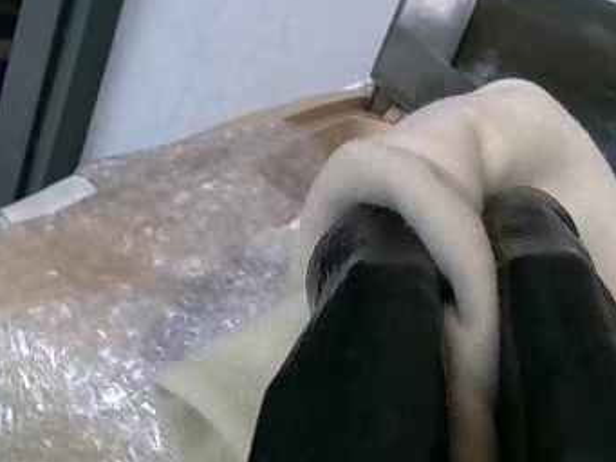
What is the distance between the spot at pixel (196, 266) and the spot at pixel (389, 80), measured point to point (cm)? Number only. 32.8
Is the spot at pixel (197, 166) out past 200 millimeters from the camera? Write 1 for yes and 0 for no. 1
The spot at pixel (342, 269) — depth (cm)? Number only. 7.3
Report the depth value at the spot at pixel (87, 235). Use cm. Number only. 30.4
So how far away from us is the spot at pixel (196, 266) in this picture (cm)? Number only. 29.3
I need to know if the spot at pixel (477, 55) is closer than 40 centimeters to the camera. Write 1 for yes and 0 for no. 0
